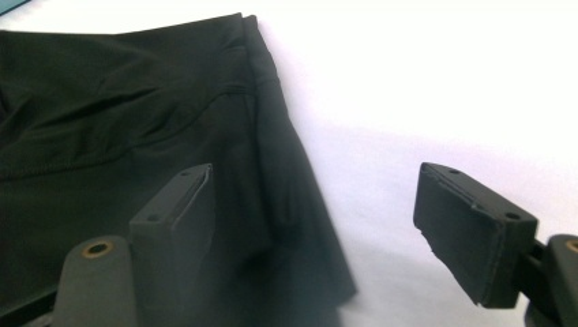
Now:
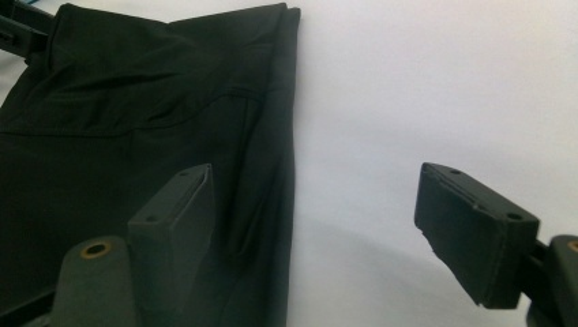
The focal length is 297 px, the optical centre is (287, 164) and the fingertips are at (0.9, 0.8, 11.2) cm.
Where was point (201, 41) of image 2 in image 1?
[167, 53]
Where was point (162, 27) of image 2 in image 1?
[113, 42]
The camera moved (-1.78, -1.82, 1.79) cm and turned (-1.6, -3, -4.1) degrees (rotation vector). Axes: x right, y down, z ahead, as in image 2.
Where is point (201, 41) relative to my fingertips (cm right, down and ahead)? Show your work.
In image 1: (167, 53)
Lens distortion: small
With the camera's turn undone = (167, 53) rotated by (1.6, 3, 4.1) degrees = (192, 38)
Disparity in x = 192 − 201 = -9 px, too small to triangulate
Depth ≈ 23.9 cm
Right of the camera = (x − centre x) × depth / focal length = (201 − 287) × 23.9 / 297 = -6.9 cm
Down from the camera = (y − centre y) × depth / focal length = (41 − 164) × 23.9 / 297 = -9.9 cm
Offset = (right, down, depth) − fingertips = (-6.9, -9.9, 23.9) − (0.9, 0.8, 11.2) = (-7.8, -10.7, 12.7) cm
Between the fingers? no
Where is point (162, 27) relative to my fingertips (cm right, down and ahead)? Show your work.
In image 1: (113, 42)
Lens distortion: too large to triangulate
Depth ≈ 26.2 cm
Right of the camera = (x − centre x) × depth / focal length = (162 − 287) × 26.2 / 297 = -11.0 cm
Down from the camera = (y − centre y) × depth / focal length = (27 − 164) × 26.2 / 297 = -12.1 cm
Offset = (right, down, depth) − fingertips = (-11.0, -12.1, 26.2) − (0.9, 0.8, 11.2) = (-11.9, -12.9, 15.0) cm
Between the fingers? no
